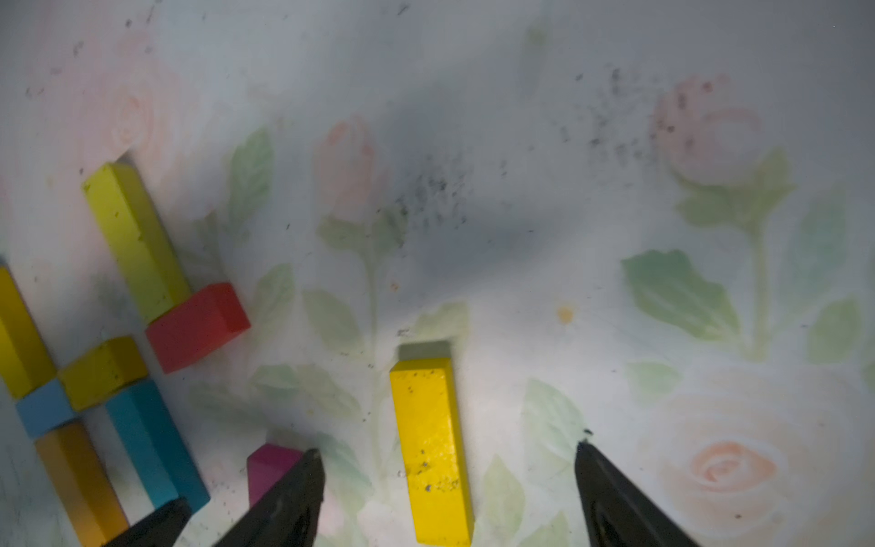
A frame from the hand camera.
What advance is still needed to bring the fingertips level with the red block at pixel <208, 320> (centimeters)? 8.5
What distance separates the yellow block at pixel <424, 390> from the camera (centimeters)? 15.1
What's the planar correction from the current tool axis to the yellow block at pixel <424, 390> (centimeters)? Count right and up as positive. -0.8, -2.5
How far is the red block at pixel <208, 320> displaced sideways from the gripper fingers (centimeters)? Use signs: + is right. -13.5
